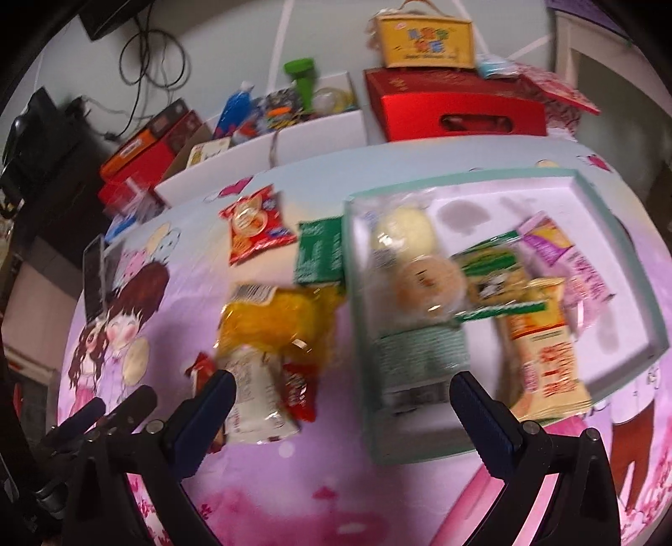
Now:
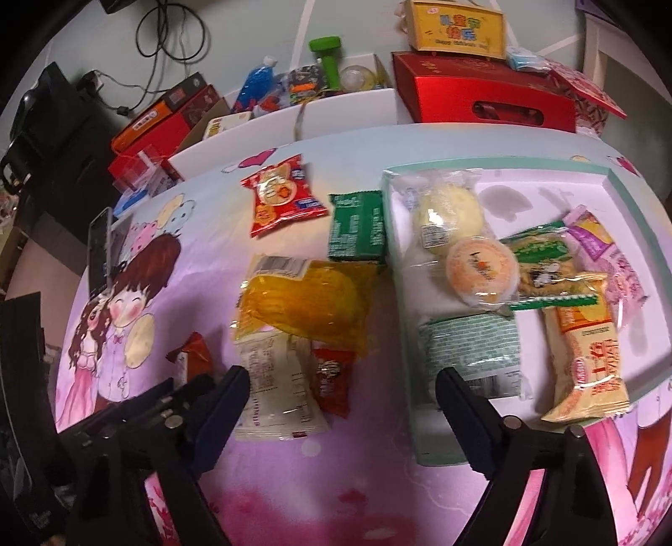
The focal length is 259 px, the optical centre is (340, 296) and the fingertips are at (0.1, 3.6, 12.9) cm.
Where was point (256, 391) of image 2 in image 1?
[236, 402]
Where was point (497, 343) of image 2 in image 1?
[445, 352]
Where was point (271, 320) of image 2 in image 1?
[246, 340]
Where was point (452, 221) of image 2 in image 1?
[401, 243]
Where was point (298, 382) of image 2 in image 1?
[270, 393]
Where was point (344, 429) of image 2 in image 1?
[312, 432]
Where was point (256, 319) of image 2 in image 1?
[234, 340]
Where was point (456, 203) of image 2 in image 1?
[406, 225]
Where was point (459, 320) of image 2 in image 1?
[409, 333]
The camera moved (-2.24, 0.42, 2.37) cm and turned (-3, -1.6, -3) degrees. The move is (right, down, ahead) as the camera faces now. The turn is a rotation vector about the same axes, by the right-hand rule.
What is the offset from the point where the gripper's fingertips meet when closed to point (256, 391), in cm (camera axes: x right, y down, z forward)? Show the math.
Same point in image 1: (236, 402)
Lens distortion: too large to triangulate
Estimated depth ≈ 16.2 cm
Right of the camera ≈ -5.8 cm
Down from the camera ≈ 6.5 cm
Offset = (right, down, depth) − fingertips = (-5.8, 6.5, 16.2) − (0.1, 3.6, 12.9) = (-5.9, 2.9, 3.3) cm
Would closing now pinch that exact spot? no
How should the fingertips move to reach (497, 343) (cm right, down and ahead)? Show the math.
Same point in image 1: (445, 352)
Lens distortion: too large to triangulate
Estimated depth ≈ 12.7 cm
Right of the camera ≈ 9.0 cm
Down from the camera ≈ 2.7 cm
Offset = (right, down, depth) − fingertips = (9.0, 2.7, 12.7) − (0.1, 3.6, 12.9) = (8.9, -0.9, -0.2) cm
Would closing now pinch that exact spot? no
